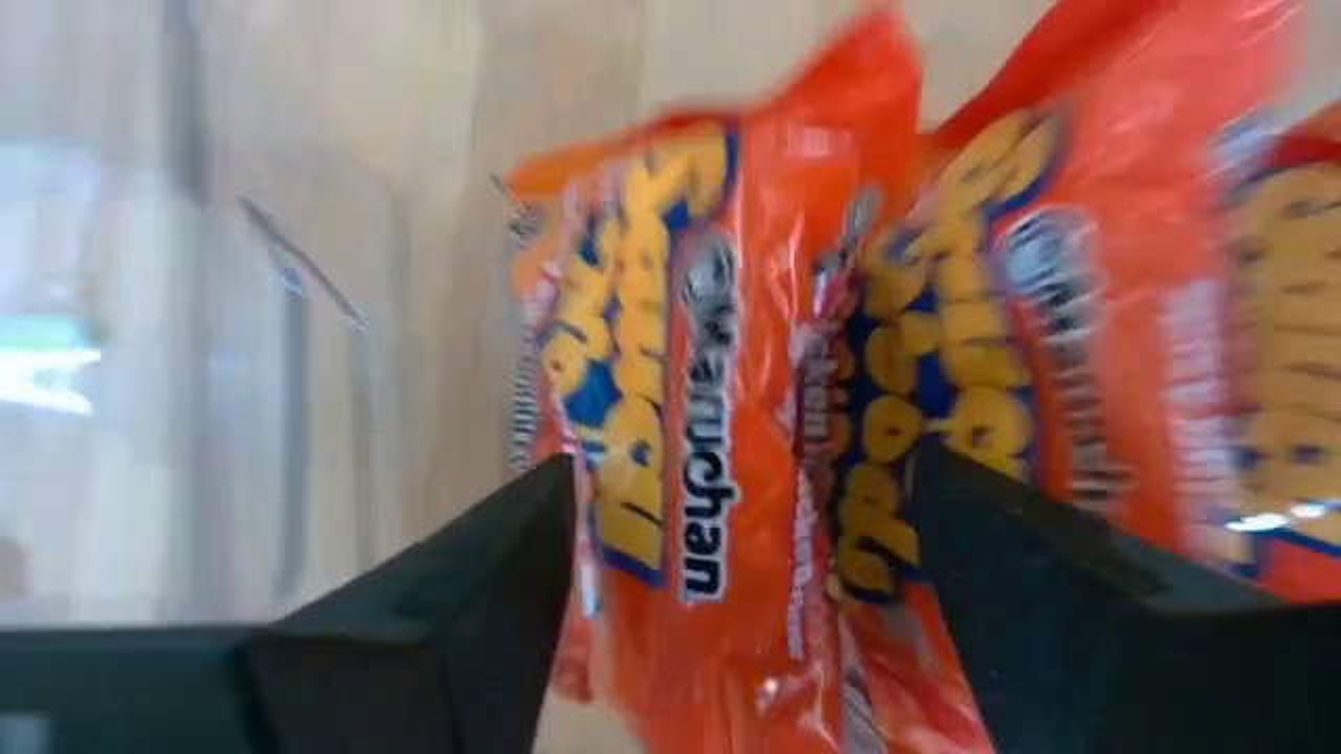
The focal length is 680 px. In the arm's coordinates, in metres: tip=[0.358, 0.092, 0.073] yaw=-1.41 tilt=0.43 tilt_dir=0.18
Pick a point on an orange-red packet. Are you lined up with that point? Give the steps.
Orange-red packet: at (671, 419)
Going straight down, the gripper lands at: (733, 496)
Offset right in the picture: about -0.009 m
Offset up in the picture: about 0.012 m
Picture right, in the arm's axes = (cos(yaw), sin(yaw)) = (cos(-1.41), sin(-1.41)) = (0.160, -0.987)
Picture up, in the arm's axes = (-sin(yaw), cos(yaw)) = (0.987, 0.160)
Move = offset right * picture right + offset up * picture up = -0.009 * (0.160, -0.987) + 0.012 * (0.987, 0.160) = (0.010, 0.011) m
Target = tip + move = (0.358, 0.092) + (0.010, 0.011) = (0.368, 0.103) m
Distance to move = sqrt(0.010^2 + 0.011^2) = 0.015 m
Lined up (within 0.02 m)? 0.015 < 0.02, so yes
